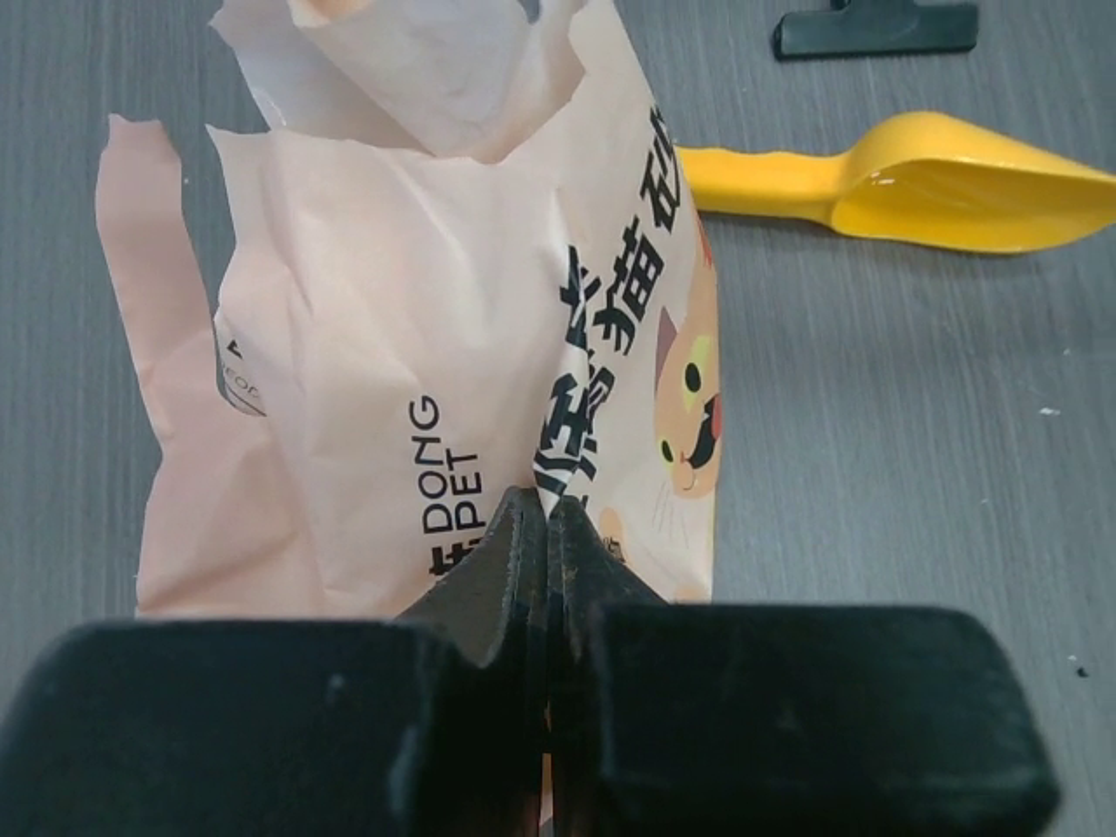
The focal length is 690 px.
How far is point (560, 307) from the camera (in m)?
0.14
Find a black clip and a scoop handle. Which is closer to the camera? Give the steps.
Black clip: pixel (862, 27), depth ≈ 34.2 cm
Scoop handle: pixel (780, 183), depth ≈ 30.7 cm
Comparison: 30.7 < 34.2
Closer to the camera: scoop handle
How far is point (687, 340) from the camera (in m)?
0.20
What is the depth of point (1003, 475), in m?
0.32
